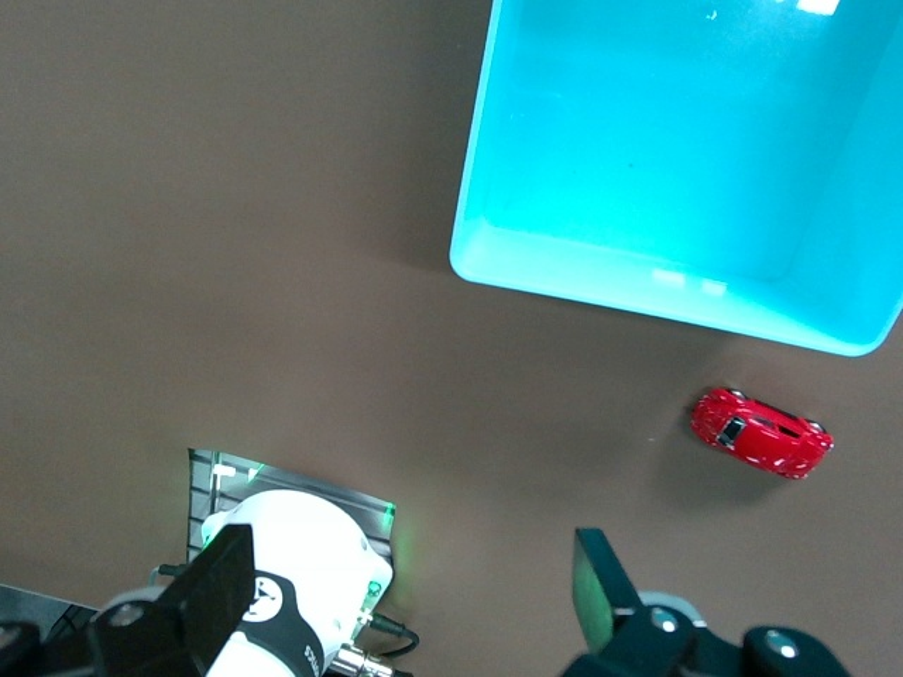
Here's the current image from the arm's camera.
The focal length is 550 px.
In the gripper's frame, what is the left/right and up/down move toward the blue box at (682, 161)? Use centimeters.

The gripper should go 16.4 centimeters to the right and 15.5 centimeters up.

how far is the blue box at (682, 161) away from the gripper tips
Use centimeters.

31.1 centimeters in a straight line.

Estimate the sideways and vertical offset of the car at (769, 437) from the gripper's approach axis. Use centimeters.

The in-plane displacement from the gripper axis to the car at (769, 437) amounts to 24.5 centimeters to the right and 3.9 centimeters down.

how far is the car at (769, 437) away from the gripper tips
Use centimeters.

33.8 centimeters in a straight line.

